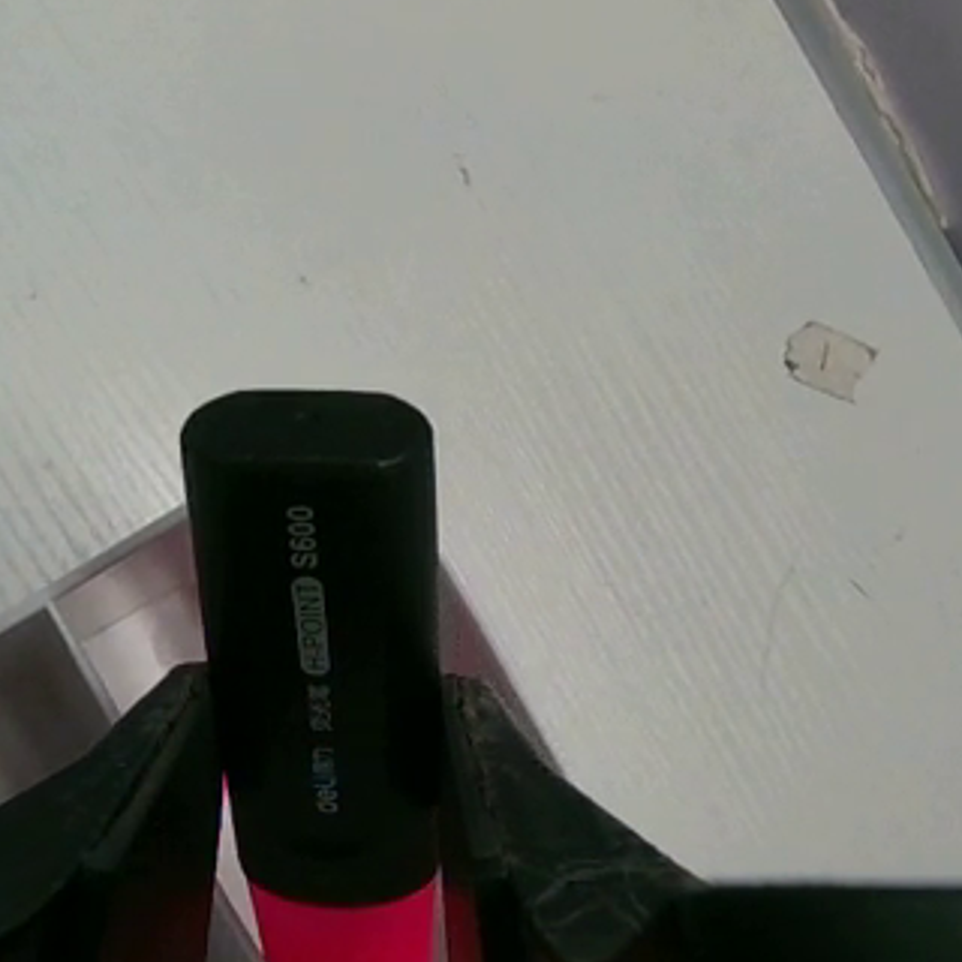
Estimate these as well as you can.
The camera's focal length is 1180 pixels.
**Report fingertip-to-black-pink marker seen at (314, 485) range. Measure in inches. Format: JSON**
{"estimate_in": 1.6}

